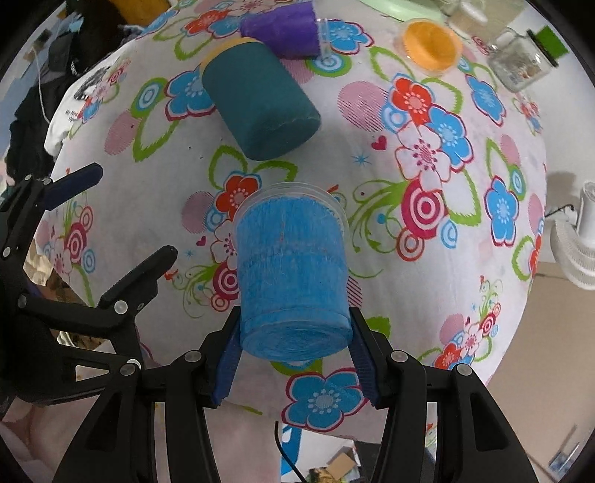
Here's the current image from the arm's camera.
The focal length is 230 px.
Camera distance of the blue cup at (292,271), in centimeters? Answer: The blue cup at (292,271) sits about 9.5 centimeters away.
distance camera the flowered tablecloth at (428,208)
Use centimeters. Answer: It's roughly 18.6 centimeters from the lens.
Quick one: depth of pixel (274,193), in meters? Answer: Close to 0.120 meters.
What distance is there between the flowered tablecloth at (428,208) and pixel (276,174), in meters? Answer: Roughly 0.143 meters in a straight line.
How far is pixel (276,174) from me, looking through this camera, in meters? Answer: Its depth is about 0.184 meters.
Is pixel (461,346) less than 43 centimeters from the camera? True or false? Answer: True
